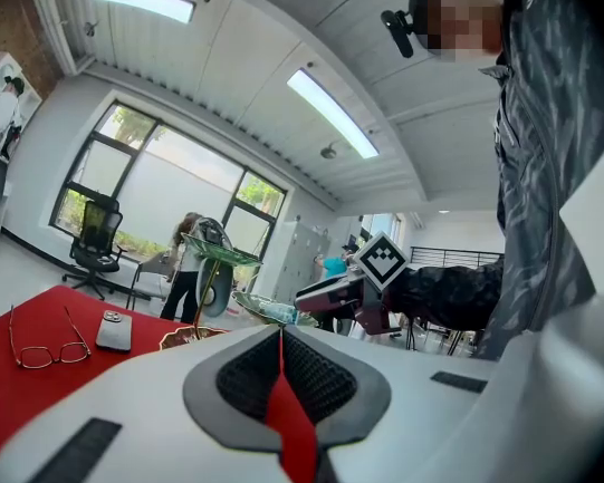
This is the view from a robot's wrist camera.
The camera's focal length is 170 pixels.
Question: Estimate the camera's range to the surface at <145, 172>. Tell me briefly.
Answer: 1.79 meters or so.

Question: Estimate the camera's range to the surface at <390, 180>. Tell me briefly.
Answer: 2.58 meters or so.

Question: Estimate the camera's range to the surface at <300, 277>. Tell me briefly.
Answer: 2.83 meters or so.

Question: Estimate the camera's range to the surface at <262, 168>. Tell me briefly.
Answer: 2.78 meters or so.

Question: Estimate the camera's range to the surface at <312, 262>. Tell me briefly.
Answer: 2.98 meters or so.

